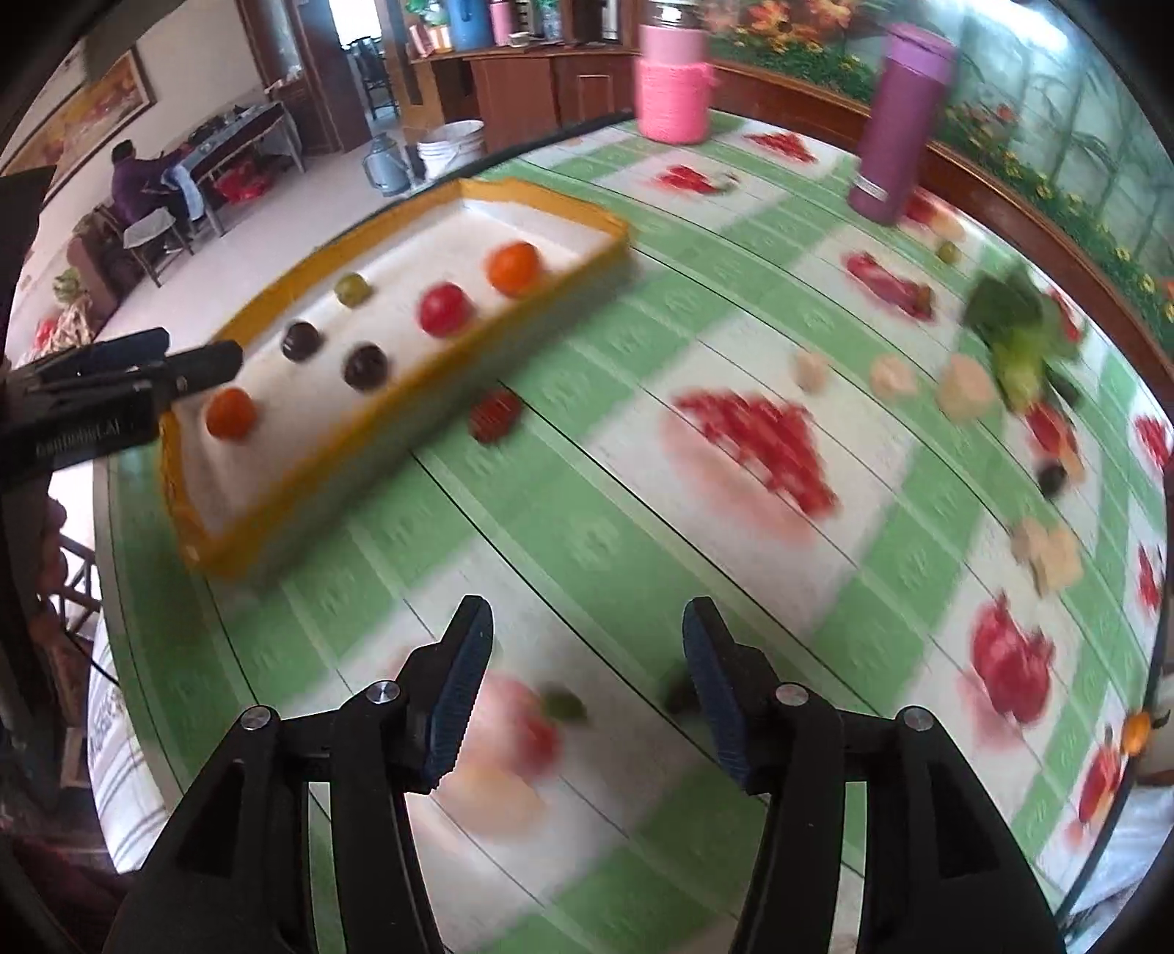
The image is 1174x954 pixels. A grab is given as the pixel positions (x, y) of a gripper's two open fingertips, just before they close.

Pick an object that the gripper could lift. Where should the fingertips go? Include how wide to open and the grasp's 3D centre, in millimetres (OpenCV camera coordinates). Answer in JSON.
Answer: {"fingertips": [[858, 360], [919, 414]], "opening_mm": 49, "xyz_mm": [180, -61, 216]}

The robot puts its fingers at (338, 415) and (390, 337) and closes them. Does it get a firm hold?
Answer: Yes

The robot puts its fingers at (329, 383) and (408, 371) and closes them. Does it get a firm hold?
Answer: Yes

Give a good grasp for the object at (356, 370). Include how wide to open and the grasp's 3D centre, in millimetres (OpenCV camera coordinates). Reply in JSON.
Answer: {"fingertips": [[335, 398], [401, 351]], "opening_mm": 48, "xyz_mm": [-125, -67, 235]}

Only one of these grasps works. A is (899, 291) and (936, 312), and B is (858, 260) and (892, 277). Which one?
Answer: A

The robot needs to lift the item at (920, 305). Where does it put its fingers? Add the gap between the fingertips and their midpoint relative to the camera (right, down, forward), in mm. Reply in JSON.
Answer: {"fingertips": [[898, 288], [938, 318]], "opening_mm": 39, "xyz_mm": [253, -141, 249]}

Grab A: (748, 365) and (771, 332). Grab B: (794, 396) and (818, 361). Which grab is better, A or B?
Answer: B

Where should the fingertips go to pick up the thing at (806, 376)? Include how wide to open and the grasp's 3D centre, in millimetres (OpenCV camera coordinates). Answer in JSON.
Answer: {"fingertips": [[762, 353], [849, 402]], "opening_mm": 56, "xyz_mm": [121, -61, 219]}

